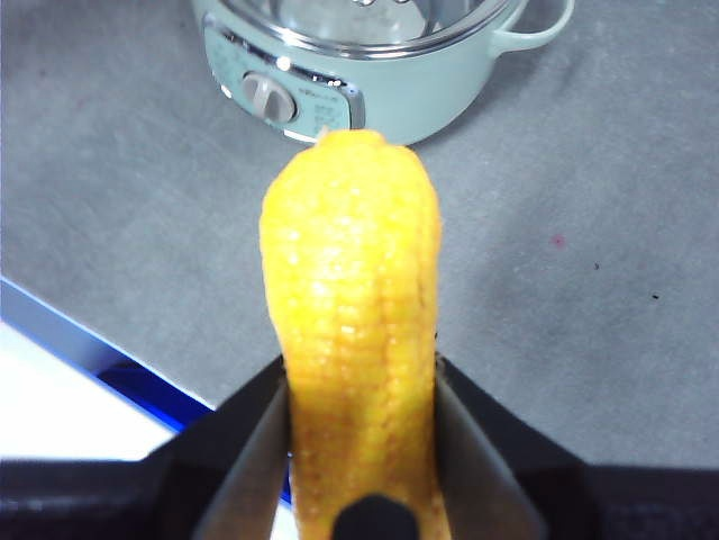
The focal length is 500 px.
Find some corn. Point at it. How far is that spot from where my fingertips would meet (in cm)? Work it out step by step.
Where the fingertips would meet: at (368, 366), depth ≈ 13.4 cm
Corn: at (351, 327), depth ≈ 9.9 cm
Forward = object depth − fingertip depth = 9.9 − 13.4 = -3.5 cm
Right of the fingertips ≈ -0.3 cm
Down from the fingertips ≈ -1.4 cm
Total distance = √(forward² + right² + down²) = √((-3.5)² + (-0.3)² + (-1.4)²) = 3.8 cm
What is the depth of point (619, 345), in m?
0.407
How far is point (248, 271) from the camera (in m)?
0.398
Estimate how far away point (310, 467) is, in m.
0.107
